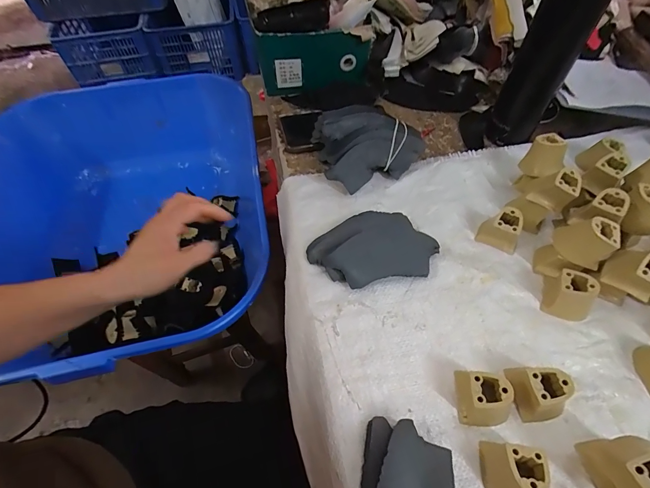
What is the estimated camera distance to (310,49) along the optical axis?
1.718ft

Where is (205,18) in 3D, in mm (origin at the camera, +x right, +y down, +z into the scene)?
(-593, -1117, 1680)

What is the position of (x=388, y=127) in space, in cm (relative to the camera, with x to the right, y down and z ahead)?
(7.9, -14.5, 42.2)

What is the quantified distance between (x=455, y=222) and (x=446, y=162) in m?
0.101

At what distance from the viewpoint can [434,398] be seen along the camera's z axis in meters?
0.302

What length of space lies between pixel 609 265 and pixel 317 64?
48.0 centimetres

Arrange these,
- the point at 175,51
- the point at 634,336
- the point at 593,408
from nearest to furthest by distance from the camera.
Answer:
the point at 593,408 < the point at 634,336 < the point at 175,51

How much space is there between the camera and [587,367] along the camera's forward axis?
0.318 m

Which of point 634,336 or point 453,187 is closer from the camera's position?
point 634,336

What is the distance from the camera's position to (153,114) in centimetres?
77.5

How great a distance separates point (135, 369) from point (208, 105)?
2.525 ft

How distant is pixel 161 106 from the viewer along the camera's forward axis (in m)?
0.770

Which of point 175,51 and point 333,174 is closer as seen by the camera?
point 333,174

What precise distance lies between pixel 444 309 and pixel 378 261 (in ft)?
0.275

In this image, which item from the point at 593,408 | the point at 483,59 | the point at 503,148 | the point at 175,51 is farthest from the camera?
the point at 175,51

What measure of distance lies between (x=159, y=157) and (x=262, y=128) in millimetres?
429

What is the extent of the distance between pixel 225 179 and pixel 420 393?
68.4 centimetres

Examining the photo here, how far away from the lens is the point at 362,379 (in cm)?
31.0

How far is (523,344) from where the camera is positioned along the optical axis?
0.330 metres

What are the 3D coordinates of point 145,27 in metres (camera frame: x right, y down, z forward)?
(-0.793, -0.959, 1.504)

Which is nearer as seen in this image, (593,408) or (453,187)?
(593,408)

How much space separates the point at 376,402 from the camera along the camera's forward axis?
0.300 metres

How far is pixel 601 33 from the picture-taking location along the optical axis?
0.532 meters
